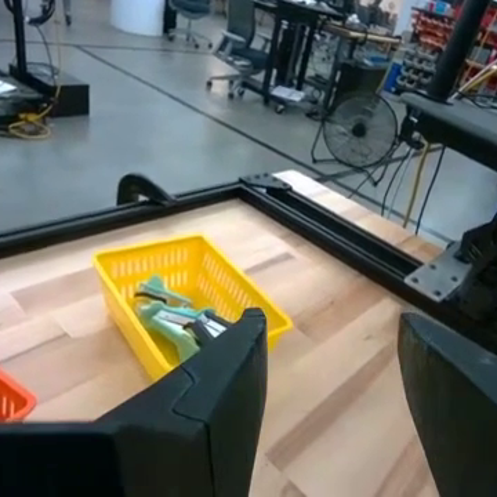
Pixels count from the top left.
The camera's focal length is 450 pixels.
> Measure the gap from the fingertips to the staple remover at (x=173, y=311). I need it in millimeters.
approximately 309 mm
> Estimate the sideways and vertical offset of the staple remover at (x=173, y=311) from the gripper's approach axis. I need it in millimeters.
left 117 mm, then down 127 mm
